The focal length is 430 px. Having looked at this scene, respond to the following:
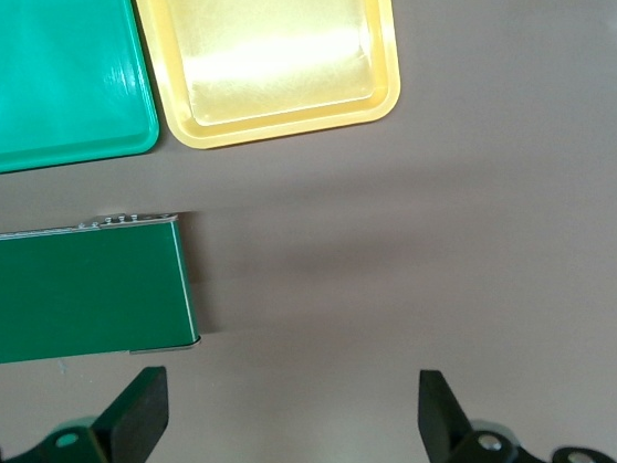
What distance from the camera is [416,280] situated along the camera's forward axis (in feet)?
1.835

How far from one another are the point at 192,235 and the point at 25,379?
12.67 inches

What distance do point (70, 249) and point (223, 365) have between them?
0.249m

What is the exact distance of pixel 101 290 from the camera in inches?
19.50

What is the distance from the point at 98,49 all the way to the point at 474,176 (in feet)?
1.526

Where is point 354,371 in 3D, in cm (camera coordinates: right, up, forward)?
(6.5, -19.6, 59.8)

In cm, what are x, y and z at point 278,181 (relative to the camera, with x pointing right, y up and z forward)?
(-3.7, 6.1, 52.6)

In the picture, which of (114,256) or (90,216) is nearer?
(114,256)

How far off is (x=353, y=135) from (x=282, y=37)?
13.7 cm

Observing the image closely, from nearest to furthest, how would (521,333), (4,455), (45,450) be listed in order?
(45,450)
(521,333)
(4,455)

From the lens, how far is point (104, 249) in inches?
18.98

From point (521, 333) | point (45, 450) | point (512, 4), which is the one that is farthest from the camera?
point (521, 333)

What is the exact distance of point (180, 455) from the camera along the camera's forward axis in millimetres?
641

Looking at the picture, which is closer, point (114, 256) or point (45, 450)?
point (45, 450)

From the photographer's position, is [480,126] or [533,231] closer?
[480,126]

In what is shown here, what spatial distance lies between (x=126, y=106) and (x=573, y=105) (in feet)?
1.742

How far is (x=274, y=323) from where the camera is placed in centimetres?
57.9

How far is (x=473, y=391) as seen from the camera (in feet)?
1.988

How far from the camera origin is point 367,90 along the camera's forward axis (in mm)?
494

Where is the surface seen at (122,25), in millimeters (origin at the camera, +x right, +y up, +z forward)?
(-207, 230, 478)

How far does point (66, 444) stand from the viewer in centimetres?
10.6

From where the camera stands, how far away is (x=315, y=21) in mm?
475

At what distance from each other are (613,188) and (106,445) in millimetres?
610
